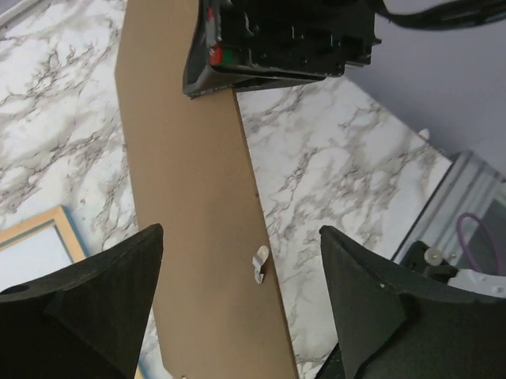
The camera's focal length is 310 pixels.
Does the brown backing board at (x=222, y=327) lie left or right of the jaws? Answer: left
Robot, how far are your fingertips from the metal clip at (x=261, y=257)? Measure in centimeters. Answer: 1.5 cm
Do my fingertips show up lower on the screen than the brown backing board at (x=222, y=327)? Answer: no
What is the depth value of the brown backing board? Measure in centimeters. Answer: 20.2 cm
